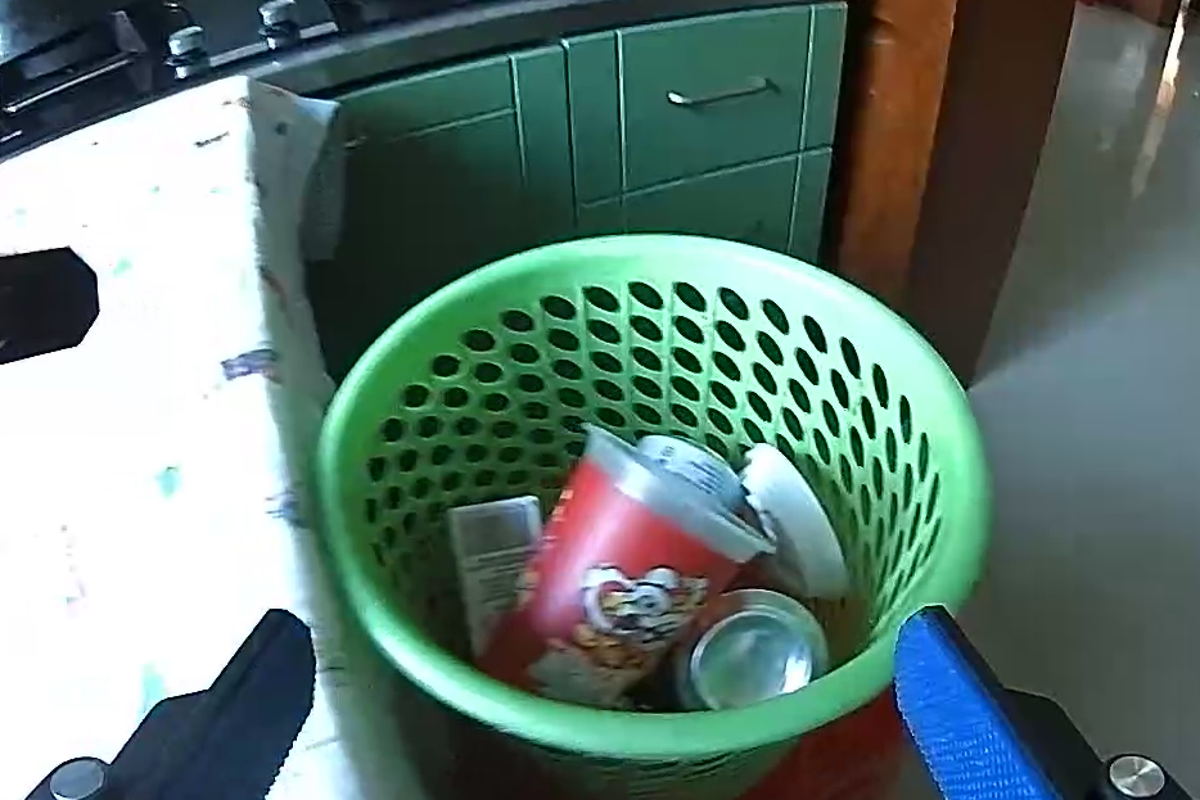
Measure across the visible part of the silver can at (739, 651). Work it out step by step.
True span ≈ 6.6 cm
Edge pixels: (668, 679), (818, 621)
Apparent span = √((818 - 668)² + (679 - 621)²) = 161 px
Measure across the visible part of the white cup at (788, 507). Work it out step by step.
True span ≈ 8.6 cm
Edge pixels: (767, 443), (820, 600)
Apparent span = √((820 - 767)² + (600 - 443)²) = 166 px
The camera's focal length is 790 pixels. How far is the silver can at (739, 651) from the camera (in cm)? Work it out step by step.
Depth = focal length × true span / apparent span = 790 × 6.6 / 161 = 32.4 cm
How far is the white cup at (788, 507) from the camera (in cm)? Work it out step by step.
Depth = focal length × true span / apparent span = 790 × 8.6 / 166 = 40.9 cm
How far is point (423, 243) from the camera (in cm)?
85.2
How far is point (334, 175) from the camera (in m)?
0.73
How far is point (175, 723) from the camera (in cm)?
7.9
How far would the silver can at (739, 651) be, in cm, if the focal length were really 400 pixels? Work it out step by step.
Depth = focal length × true span / apparent span = 400 × 6.6 / 161 = 16.4 cm
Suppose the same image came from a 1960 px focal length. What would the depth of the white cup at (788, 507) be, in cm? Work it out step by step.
Depth = focal length × true span / apparent span = 1960 × 8.6 / 166 = 101.5 cm
